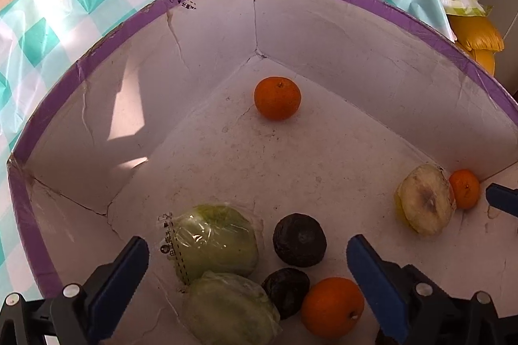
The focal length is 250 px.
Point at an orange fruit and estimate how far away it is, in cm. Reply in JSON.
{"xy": [277, 96], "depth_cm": 19.9}
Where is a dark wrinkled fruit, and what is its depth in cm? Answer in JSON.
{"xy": [285, 287], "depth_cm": 14.6}
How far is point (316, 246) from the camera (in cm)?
16.0
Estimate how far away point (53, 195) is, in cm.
12.4
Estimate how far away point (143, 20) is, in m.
0.141
